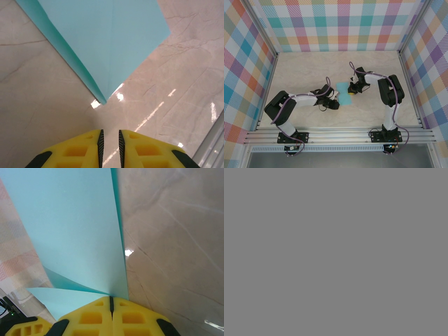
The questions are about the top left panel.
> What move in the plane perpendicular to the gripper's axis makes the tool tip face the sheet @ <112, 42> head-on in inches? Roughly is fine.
0 inches right and 2 inches up
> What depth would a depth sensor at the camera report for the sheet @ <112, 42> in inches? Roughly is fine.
around 4 inches
